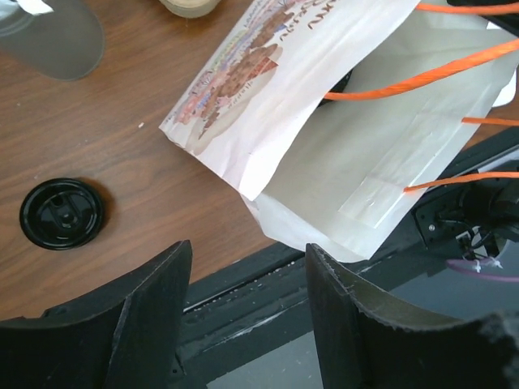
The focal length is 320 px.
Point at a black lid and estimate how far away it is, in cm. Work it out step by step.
Position in the image: (62, 212)
Edge pixels: (62, 178), (62, 249)
Apparent size = 249 - 178 = 71 px
True size ≈ 8.7 cm
Distance from the camera = focal length * true size / apparent size = 320 * 8.7 / 71 = 39.2 cm
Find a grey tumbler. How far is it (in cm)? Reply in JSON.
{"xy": [60, 42], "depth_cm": 32.2}
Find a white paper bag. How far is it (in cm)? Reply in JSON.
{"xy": [321, 176], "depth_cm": 29.2}
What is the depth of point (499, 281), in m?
0.523
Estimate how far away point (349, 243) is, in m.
0.222
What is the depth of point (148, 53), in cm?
41.6
